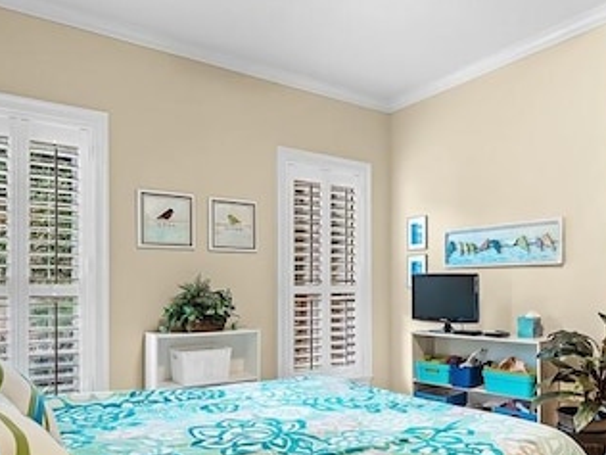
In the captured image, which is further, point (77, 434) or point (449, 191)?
point (449, 191)

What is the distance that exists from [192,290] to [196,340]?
1.26 feet

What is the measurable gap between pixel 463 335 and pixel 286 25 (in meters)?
2.49

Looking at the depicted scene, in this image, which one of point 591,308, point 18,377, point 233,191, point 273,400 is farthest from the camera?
point 233,191

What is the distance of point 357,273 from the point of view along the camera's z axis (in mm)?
5006

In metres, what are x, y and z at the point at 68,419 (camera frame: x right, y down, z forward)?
(-0.86, 0.71, 2.12)

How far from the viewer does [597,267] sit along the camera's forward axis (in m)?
3.54

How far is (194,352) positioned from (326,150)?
207 centimetres

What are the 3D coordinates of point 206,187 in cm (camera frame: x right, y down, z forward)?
(-70, -29, 420)

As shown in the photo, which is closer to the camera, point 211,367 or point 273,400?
point 273,400

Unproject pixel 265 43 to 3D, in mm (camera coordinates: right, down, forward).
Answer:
(-257, -1300, 4109)

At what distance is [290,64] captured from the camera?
4475 mm

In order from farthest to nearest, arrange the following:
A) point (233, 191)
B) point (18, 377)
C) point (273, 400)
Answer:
1. point (233, 191)
2. point (273, 400)
3. point (18, 377)

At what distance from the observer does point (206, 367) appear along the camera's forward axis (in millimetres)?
3743

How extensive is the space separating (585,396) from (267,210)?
8.41ft

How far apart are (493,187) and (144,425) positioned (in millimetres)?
3207

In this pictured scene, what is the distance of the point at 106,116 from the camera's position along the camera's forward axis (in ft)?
12.5

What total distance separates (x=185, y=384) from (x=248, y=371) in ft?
1.90

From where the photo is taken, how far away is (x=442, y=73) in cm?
467

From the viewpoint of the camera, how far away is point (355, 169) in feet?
16.6

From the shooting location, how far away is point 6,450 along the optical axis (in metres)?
0.98

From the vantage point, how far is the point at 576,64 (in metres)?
3.74

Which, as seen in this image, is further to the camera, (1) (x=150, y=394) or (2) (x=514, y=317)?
(2) (x=514, y=317)
